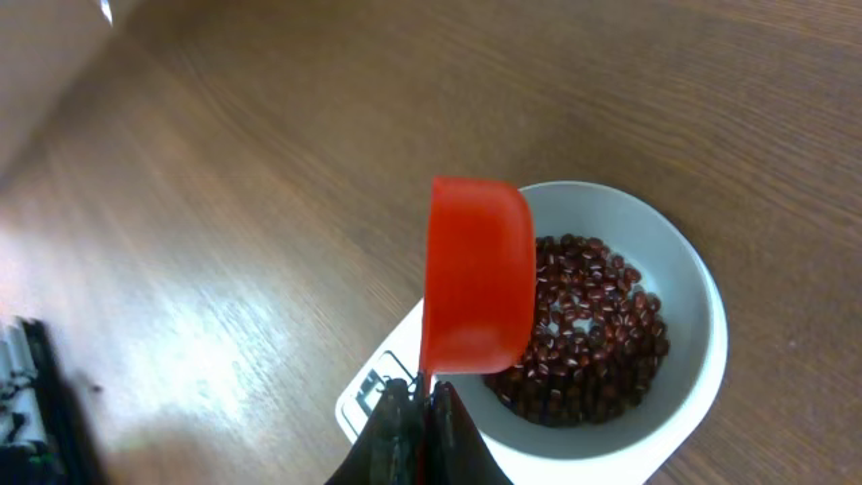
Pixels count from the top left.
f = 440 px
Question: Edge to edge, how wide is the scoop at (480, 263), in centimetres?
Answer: 2.7

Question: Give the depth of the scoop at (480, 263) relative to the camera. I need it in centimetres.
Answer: 10.6

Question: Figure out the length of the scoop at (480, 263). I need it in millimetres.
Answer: 51

